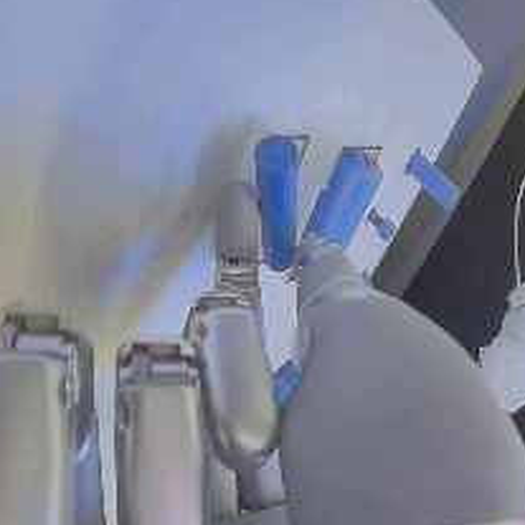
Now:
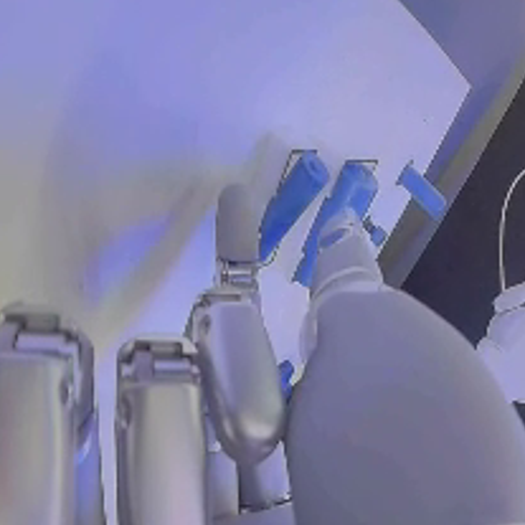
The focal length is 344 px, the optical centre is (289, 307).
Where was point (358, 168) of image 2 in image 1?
[359, 156]
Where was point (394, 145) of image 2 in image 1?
[401, 131]
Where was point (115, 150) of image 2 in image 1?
[72, 148]
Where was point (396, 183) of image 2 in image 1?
[404, 172]
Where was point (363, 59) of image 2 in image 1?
[363, 35]
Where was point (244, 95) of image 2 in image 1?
[222, 77]
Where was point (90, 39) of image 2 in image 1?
[30, 25]
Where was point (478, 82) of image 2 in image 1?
[491, 64]
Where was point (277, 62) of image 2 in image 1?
[260, 38]
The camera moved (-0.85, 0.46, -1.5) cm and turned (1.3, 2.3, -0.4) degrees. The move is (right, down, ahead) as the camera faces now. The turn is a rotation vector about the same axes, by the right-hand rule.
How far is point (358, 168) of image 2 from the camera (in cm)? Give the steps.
Match in image 1: (359, 156)
Lens distortion: too large to triangulate
Depth ~ 16.7 cm
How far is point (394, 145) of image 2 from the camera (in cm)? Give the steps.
Match in image 1: (401, 131)
Lens distortion: too large to triangulate
Depth ~ 23.8 cm
